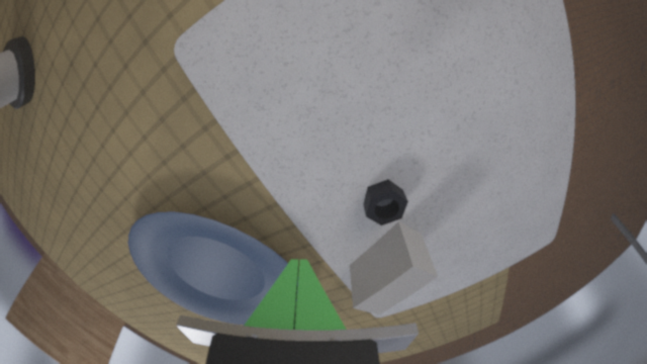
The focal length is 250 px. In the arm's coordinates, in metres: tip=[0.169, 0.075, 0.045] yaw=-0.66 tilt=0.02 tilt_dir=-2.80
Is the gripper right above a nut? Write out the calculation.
Nut: pixel (388, 210)
Spot straight below the gripper: (306, 184)
Gap right in the picture ≈ 0.070 m
Gap up in the picture ≈ -0.020 m
Picture right, in the arm's axes = (cos(yaw), sin(yaw)) = (cos(-0.66), sin(-0.66)) = (0.790, -0.613)
Picture up, in the arm's axes = (-sin(yaw), cos(yaw)) = (0.613, 0.790)
Move = gap right × picture right + gap up × picture up = 0.070 × (0.790, -0.613) + (-0.020) × (0.613, 0.790) = (0.043, -0.059) m
New position = tip + move = (0.169, 0.075) + (0.043, -0.059) = (0.212, 0.016) m
Length of the move = √(0.043² + (-0.059)²) = 0.073 m
Lined up (within 0.02 m)? 0.073 ≥ 0.02, so no
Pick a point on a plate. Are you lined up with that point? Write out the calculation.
Plate: pixel (204, 264)
Spot straight below the gripper: (306, 184)
Gap right in the picture ≈ -0.124 m
Gap up in the picture ≈ -0.115 m
Picture right, in the arm's axes = (cos(yaw), sin(yaw)) = (cos(-0.66), sin(-0.66)) = (0.790, -0.613)
Picture up, in the arm's axes = (-sin(yaw), cos(yaw)) = (0.613, 0.790)
Move = gap right × picture right + gap up × picture up = -0.124 × (0.790, -0.613) + (-0.115) × (0.613, 0.790) = (-0.168, -0.015) m
New position = tip + move = (0.169, 0.075) + (-0.168, -0.015) = (0.001, 0.060) m
Length of the move = √((-0.168)² + (-0.015)²) = 0.169 m
Lined up (within 0.02 m)? 0.169 ≥ 0.02, so no
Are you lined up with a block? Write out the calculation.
Block: pixel (390, 270)
Spot straight below the gripper: (306, 184)
Gap right in the picture ≈ 0.073 m
Gap up in the picture ≈ -0.060 m
Picture right, in the arm's axes = (cos(yaw), sin(yaw)) = (cos(-0.66), sin(-0.66)) = (0.790, -0.613)
Picture up, in the arm's axes = (-sin(yaw), cos(yaw)) = (0.613, 0.790)
Move = gap right × picture right + gap up × picture up = 0.073 × (0.790, -0.613) + (-0.060) × (0.613, 0.790) = (0.021, -0.092) m
New position = tip + move = (0.169, 0.075) + (0.021, -0.092) = (0.190, -0.017) m
Length of the move = √(0.021² + (-0.092)²) = 0.094 m
Lined up (within 0.02 m)? 0.094 ≥ 0.02, so no
